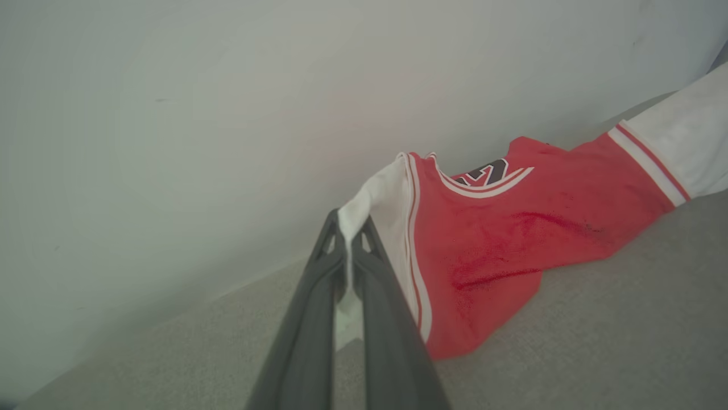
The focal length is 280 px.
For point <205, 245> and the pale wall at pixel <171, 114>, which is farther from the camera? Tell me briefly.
Point <205, 245> sits farther back.
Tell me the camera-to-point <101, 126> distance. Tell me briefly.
That's 29.1 centimeters.
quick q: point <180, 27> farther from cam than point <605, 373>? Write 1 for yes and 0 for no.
1
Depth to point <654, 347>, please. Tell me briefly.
About 18.7 centimeters.
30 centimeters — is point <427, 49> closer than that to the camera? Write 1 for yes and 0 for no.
0
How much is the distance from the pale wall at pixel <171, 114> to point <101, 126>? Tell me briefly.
It comes to 7.3 centimeters.
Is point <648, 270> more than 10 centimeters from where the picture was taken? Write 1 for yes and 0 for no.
1
